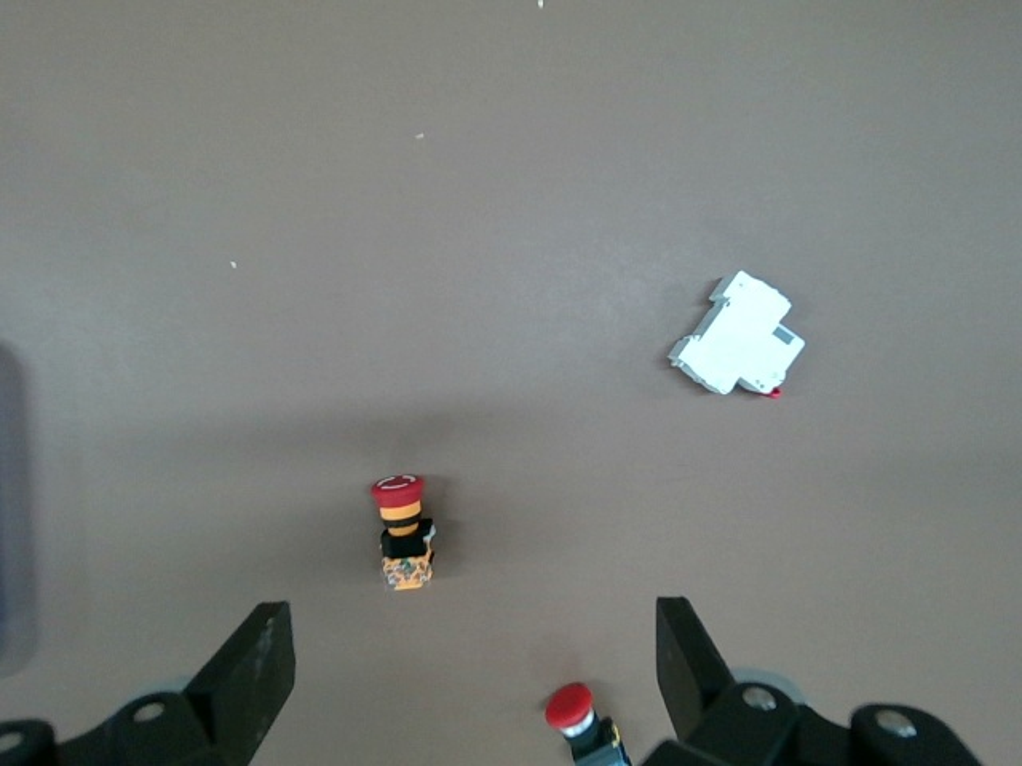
1. What does the white breaker measure across?
0.067 m.
2. Quick check: how far is the red-and-yellow stop button at [403, 532] from the red push button at [570, 710]?
0.179 m.
